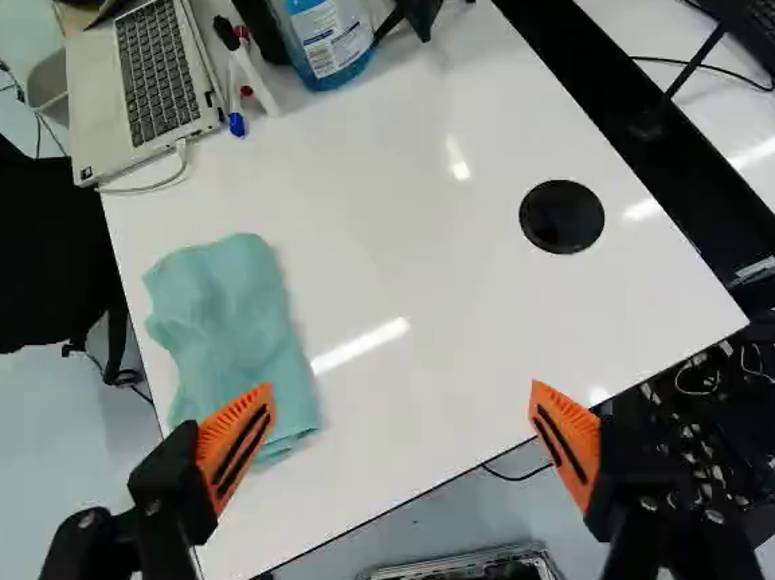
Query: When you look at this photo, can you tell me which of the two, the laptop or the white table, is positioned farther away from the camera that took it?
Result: laptop
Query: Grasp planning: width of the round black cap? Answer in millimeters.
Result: 88
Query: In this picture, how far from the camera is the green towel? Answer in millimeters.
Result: 321
